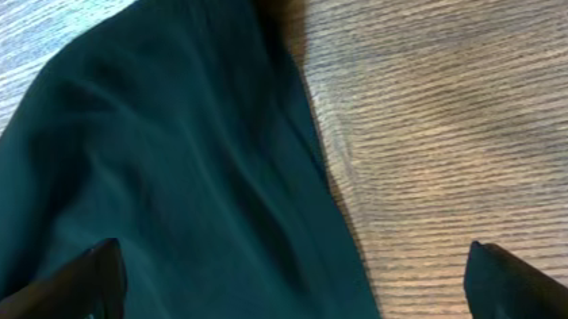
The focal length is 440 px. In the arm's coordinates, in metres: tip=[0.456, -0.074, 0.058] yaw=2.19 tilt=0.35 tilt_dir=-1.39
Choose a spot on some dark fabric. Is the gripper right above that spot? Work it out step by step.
Dark fabric: at (157, 154)
Spot straight below the gripper: (366, 148)
Offset right in the image ~ -0.092 m
Offset up in the image ~ -0.015 m
Image right, in the arm's axes = (cos(yaw), sin(yaw)) = (cos(2.19), sin(2.19)) = (-0.580, 0.814)
Image up, in the arm's axes = (-sin(yaw), cos(yaw)) = (-0.814, -0.580)
Move = offset right * image right + offset up * image up = -0.092 * (-0.580, 0.814) + (-0.015) * (-0.814, -0.580) = (0.066, -0.066) m
Target = tip + move = (0.456, -0.074) + (0.066, -0.066) = (0.522, -0.140) m
Distance to move = sqrt(0.066**2 + (-0.066)**2) = 0.093 m
Lined up (within 0.02 m)? 0.093 >= 0.02, so no
